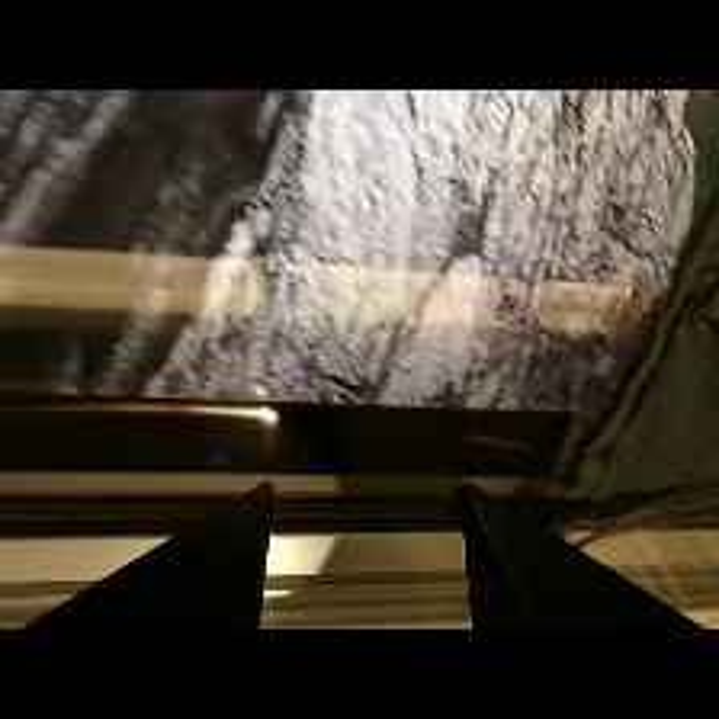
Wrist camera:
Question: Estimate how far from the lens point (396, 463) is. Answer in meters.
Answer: Around 0.354 m.

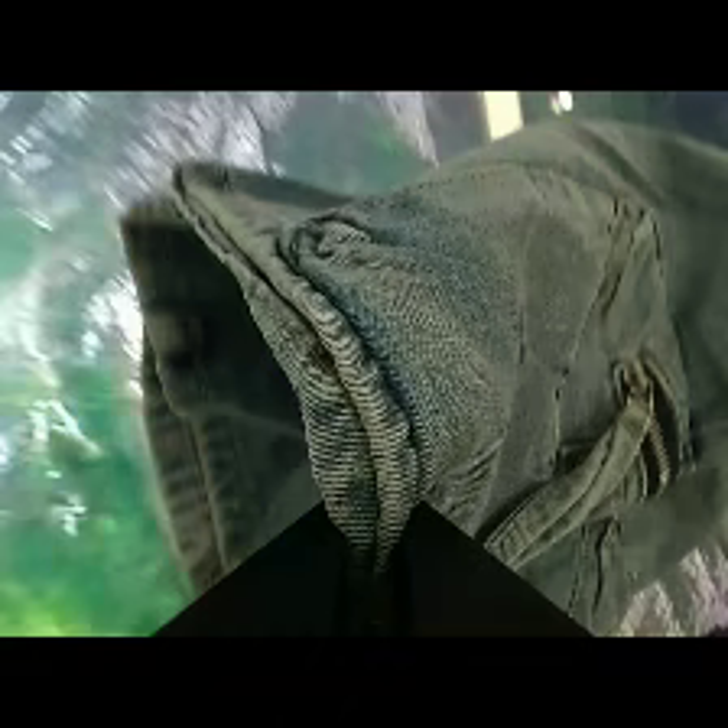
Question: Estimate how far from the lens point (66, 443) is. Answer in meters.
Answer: Around 0.277 m.

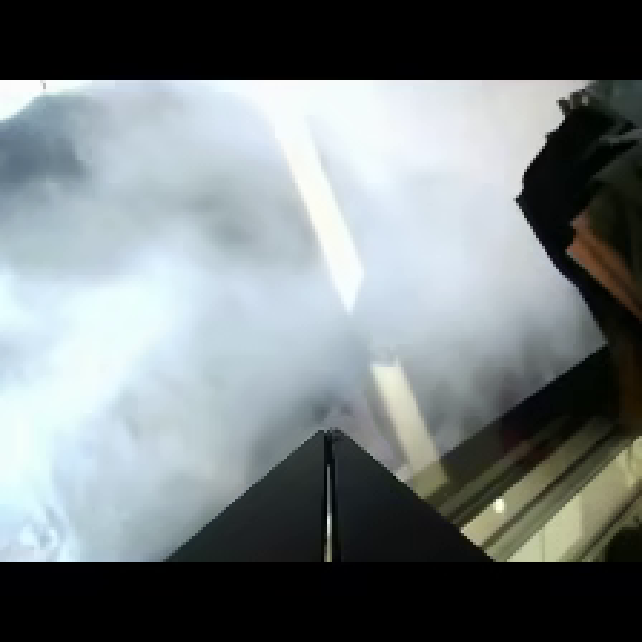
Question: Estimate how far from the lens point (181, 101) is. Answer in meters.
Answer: Around 0.534 m.

